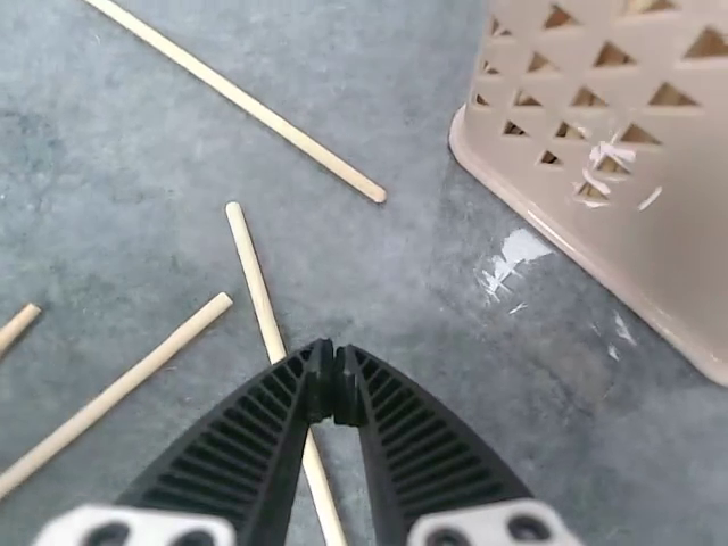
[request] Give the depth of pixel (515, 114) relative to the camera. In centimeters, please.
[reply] 16.1 centimeters from the camera.
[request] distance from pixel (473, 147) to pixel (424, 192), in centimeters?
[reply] About 2.5 centimeters, straight-line.
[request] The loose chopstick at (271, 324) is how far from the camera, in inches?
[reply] I'd estimate 7.3 inches.
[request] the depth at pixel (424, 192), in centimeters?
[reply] Roughly 20.4 centimeters.
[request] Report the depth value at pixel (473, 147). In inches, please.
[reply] The camera is 7.7 inches from pixel (473, 147).
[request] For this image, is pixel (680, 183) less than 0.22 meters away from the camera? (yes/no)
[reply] Yes
